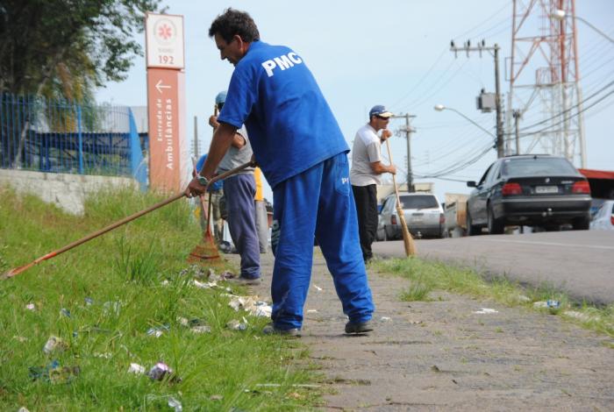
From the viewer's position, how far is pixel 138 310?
347 inches

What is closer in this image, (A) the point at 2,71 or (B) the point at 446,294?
(B) the point at 446,294

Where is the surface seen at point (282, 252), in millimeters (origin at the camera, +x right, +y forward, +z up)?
(-139, 9280, -261)

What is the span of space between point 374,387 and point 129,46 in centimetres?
3931

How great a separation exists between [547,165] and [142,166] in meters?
8.39

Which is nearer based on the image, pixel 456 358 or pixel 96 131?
pixel 456 358

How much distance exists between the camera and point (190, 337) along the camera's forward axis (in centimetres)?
821

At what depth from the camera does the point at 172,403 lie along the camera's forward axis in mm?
5435

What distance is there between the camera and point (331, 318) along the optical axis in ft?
35.8

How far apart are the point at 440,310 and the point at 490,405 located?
5235mm

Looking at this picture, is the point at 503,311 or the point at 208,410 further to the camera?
the point at 503,311

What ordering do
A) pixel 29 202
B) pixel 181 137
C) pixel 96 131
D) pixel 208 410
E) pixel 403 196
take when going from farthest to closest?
pixel 403 196 → pixel 181 137 → pixel 96 131 → pixel 29 202 → pixel 208 410

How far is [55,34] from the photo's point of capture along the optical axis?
41981 millimetres

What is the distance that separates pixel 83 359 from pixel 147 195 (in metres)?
18.5

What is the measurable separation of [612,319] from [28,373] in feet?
17.0

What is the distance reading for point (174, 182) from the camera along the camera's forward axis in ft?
91.8

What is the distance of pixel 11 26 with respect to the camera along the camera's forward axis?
40596 millimetres

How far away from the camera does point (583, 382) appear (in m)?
6.83

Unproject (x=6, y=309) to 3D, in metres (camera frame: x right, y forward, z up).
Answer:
(-1.56, 8.67, -0.54)

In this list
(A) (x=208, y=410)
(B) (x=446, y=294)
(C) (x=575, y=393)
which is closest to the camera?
(A) (x=208, y=410)

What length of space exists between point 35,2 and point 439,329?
3082 cm

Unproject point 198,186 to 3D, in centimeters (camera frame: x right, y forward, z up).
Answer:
(-64, 992, 12)

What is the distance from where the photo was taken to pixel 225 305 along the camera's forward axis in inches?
423
